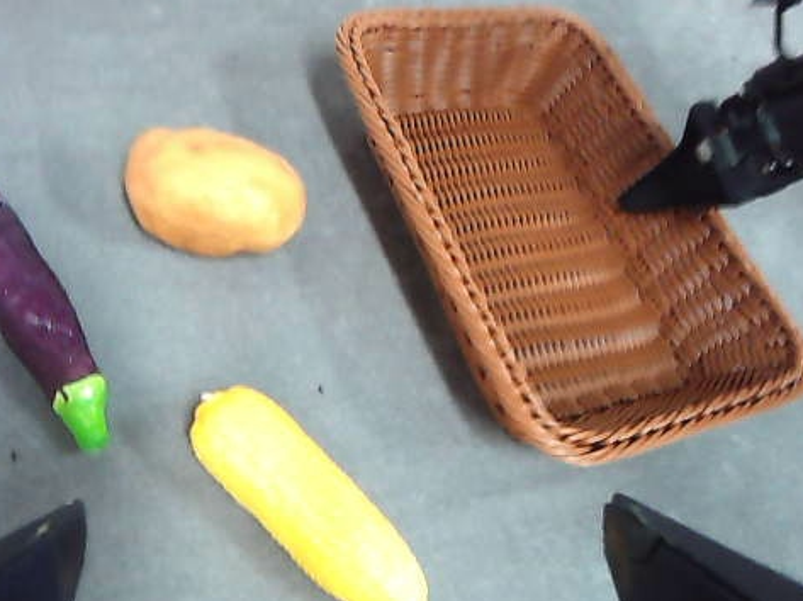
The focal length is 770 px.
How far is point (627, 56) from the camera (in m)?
0.627
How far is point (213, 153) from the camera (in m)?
0.380
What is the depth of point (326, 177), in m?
0.471
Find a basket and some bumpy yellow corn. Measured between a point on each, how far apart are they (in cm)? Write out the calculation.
Basket: at (618, 333), depth ≈ 46.5 cm
Bumpy yellow corn: at (250, 443), depth ≈ 32.8 cm
Difference across the image ≈ 21.1 cm
Depth difference = 46.5 - 32.8 = 13.7 cm
Distance = sqrt(difference across the image^2 + depth difference^2) = sqrt(21.1^2 + 13.7^2) = 25.2 cm
